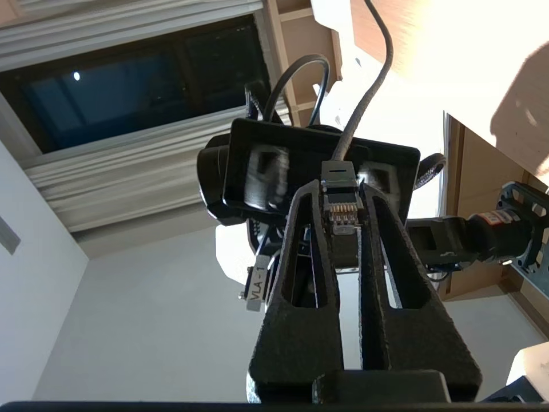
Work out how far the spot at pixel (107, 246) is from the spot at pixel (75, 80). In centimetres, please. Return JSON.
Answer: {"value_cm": 178.8}
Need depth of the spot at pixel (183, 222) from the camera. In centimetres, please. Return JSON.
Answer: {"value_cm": 401.5}
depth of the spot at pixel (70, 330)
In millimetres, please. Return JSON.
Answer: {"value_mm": 3475}
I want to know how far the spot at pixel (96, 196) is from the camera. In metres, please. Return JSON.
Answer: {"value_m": 4.210}
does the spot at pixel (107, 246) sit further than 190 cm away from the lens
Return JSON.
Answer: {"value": true}
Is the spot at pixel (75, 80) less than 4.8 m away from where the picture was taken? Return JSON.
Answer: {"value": true}
